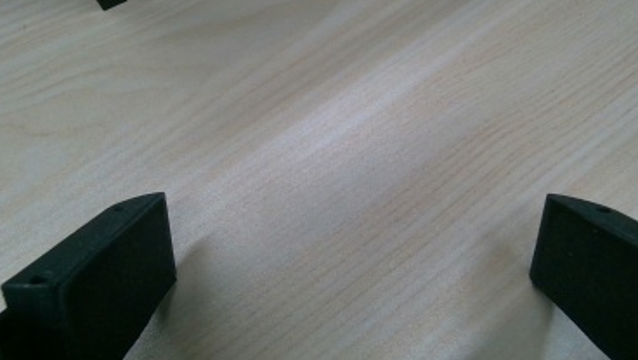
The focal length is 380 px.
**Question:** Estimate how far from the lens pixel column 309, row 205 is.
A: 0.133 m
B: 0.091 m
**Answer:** A

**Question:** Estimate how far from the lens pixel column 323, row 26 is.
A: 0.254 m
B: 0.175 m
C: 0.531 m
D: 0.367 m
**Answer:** B

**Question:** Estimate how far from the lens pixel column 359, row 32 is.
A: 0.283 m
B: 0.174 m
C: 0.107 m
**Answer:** B

